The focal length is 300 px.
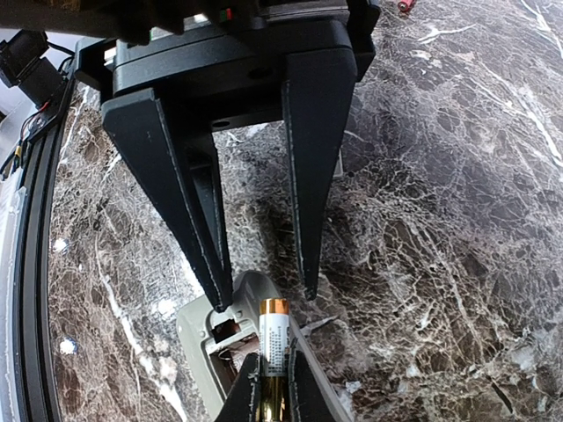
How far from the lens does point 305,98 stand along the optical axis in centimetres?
7.4

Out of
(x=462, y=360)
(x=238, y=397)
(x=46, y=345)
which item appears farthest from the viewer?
(x=46, y=345)

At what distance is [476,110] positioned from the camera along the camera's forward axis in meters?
0.148

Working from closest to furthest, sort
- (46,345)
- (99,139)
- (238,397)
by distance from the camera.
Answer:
(238,397) → (46,345) → (99,139)

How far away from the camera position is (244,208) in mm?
161

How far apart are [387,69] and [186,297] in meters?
0.193

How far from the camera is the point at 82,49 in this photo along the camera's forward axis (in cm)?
7.5

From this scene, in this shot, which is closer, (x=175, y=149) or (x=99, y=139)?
(x=175, y=149)

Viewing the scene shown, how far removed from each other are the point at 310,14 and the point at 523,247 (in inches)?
5.24

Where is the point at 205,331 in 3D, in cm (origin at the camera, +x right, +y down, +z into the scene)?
(-2.7, 4.7, 11.0)

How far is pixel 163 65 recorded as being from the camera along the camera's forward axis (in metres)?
0.073

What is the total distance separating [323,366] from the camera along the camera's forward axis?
11.3 centimetres

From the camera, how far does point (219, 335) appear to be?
0.370ft

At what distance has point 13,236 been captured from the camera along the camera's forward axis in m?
0.226

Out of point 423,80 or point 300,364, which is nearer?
point 300,364

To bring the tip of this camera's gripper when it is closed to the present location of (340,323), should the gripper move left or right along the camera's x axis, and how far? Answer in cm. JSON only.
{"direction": "right", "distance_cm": 2.8}

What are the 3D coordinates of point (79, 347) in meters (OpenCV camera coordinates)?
(-0.121, 0.085, 0.148)

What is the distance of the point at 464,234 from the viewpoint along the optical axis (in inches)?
4.70

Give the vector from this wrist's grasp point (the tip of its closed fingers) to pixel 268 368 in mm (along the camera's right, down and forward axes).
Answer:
(-2, -2, -7)

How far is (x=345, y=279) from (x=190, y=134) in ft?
0.286

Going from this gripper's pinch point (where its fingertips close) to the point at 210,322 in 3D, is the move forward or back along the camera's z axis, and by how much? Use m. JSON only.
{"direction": "forward", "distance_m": 0.020}

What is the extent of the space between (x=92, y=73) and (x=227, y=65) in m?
0.050

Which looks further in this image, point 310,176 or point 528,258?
point 528,258

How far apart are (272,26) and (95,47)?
58 mm

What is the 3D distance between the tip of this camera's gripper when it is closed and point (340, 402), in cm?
3.8

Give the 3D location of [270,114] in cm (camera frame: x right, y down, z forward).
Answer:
(-0.1, -4.0, 12.0)
